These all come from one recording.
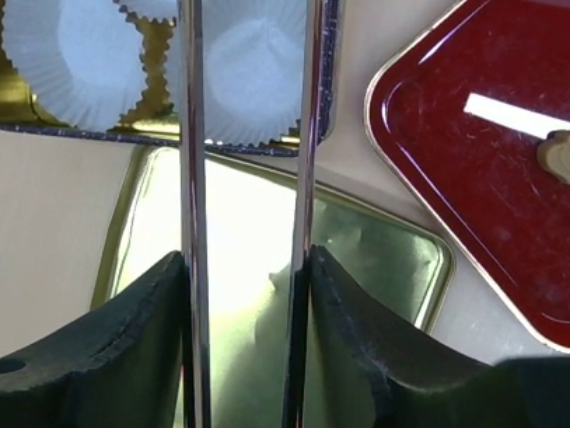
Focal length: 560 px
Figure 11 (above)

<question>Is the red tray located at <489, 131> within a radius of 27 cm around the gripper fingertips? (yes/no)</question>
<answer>yes</answer>
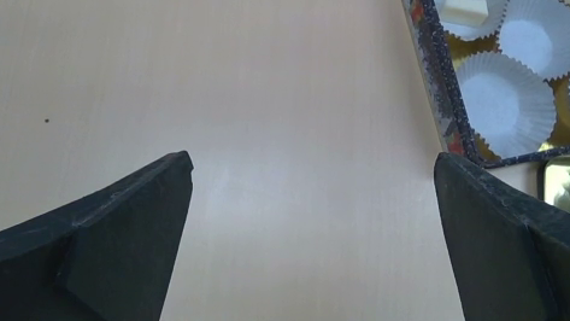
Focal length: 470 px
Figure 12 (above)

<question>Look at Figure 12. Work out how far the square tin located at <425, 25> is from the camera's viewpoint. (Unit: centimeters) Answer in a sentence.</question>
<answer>The depth is 35.6 cm.</answer>
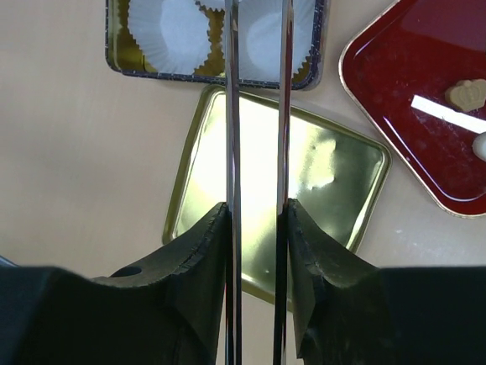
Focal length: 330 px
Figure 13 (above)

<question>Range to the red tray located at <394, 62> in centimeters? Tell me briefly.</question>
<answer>Roughly 25.9 cm from the viewpoint.</answer>
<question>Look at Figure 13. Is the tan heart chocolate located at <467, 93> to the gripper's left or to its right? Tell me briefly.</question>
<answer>Right.</answer>
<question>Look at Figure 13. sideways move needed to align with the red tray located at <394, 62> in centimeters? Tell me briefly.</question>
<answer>Something like 10.4 cm to the right.</answer>
